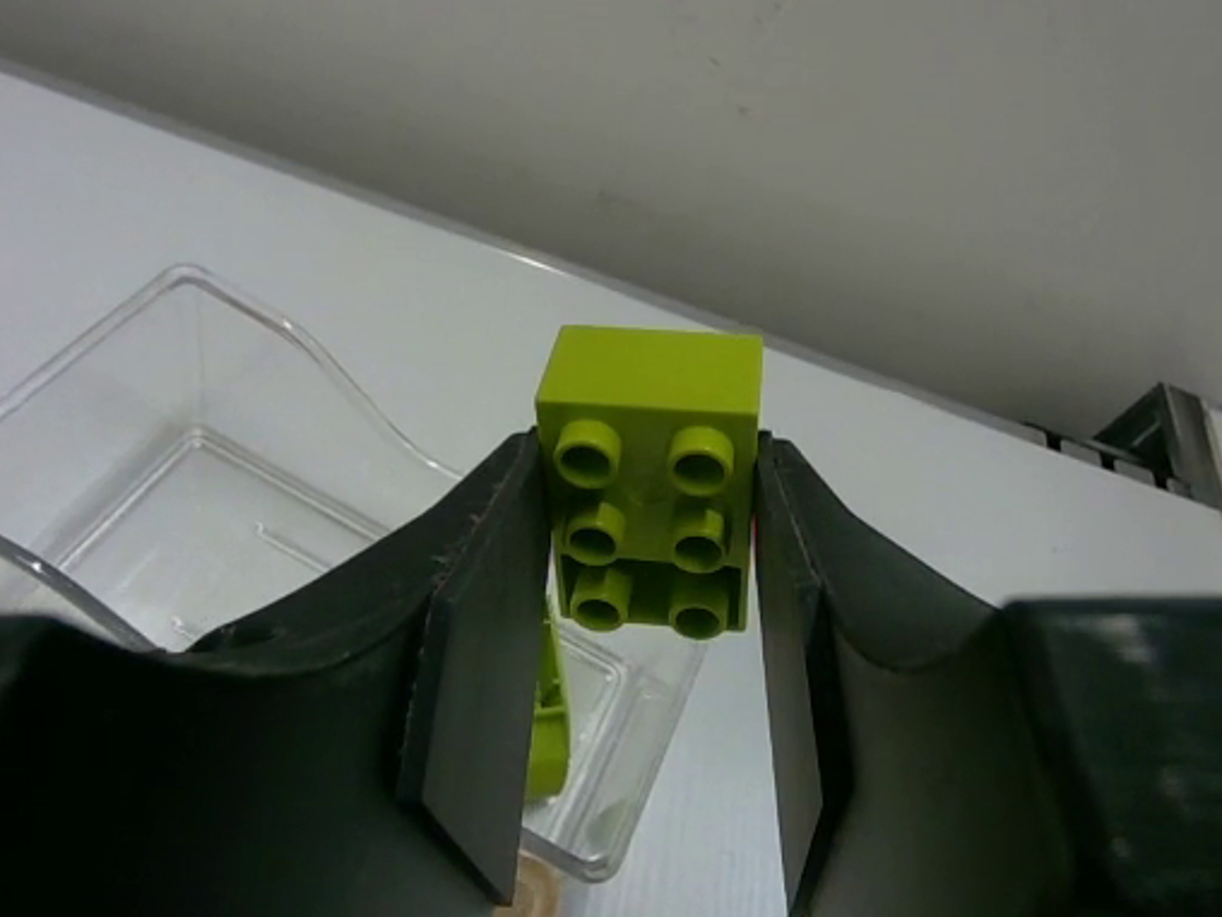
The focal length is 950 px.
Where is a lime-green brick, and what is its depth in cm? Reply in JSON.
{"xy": [645, 415], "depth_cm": 13.4}
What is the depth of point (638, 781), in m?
0.257
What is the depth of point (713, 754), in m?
0.270
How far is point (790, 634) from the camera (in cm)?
9.4
